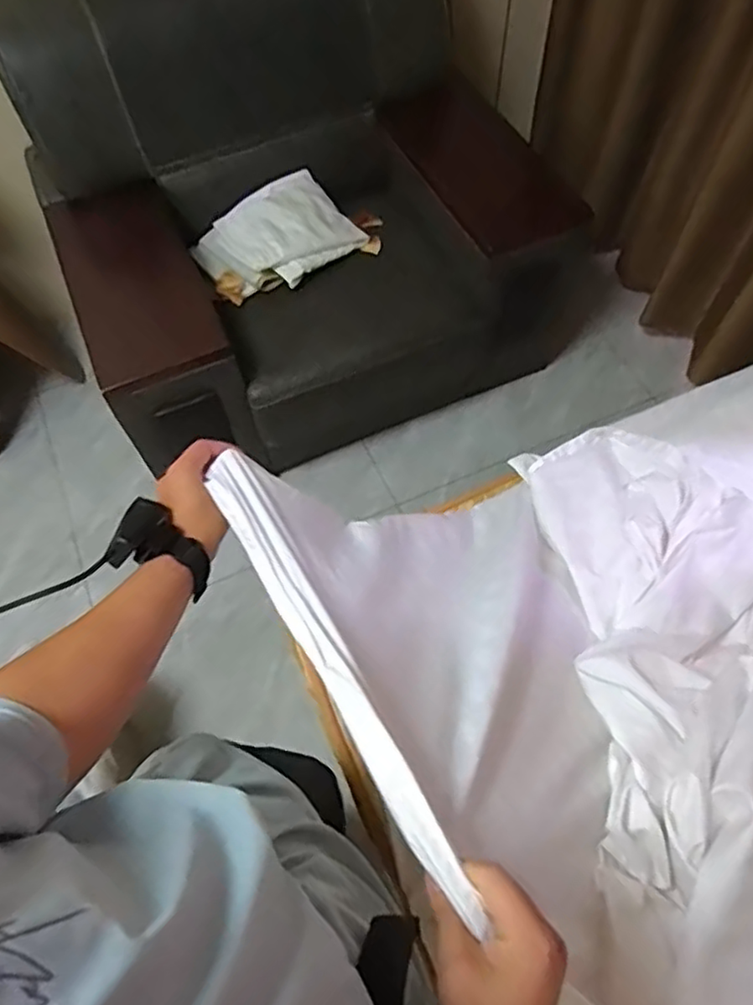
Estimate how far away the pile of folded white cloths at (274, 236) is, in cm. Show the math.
Endpoints: (215, 290), (364, 228)
Physical span ≈ 37.8 cm
Span in pixels = sqrt((364 - 215)^2 + (290 - 228)^2) = 161 px
Focal length ≈ 650 px
Depth = focal length * physical span / span in pixels = 650 * 37.8 / 161 = 152.6 cm
